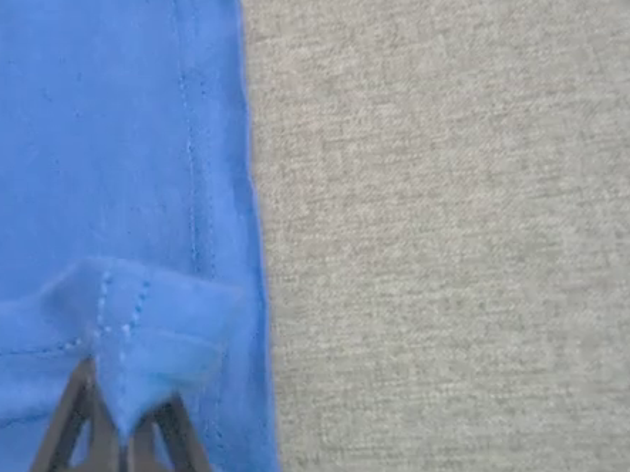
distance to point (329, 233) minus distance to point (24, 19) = -3.7 centimeters
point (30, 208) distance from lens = 17.3 centimeters
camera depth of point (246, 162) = 17.0 centimeters
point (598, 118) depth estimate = 17.1 centimeters
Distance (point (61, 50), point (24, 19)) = 2.1 centimeters
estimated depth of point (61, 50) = 19.4 centimeters
